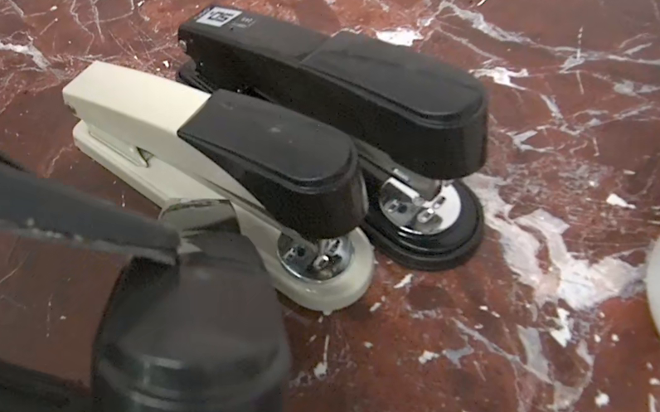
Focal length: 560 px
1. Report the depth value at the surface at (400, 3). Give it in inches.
12.5 in.
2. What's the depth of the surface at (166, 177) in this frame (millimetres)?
220 mm from the camera.
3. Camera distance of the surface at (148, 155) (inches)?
Somewhere near 8.8 in.
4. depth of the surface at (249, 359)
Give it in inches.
The surface at (249, 359) sits about 2.8 in away.
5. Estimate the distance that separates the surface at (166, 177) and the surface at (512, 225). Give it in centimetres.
I get 13.4 cm.
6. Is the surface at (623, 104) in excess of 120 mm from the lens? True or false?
True.
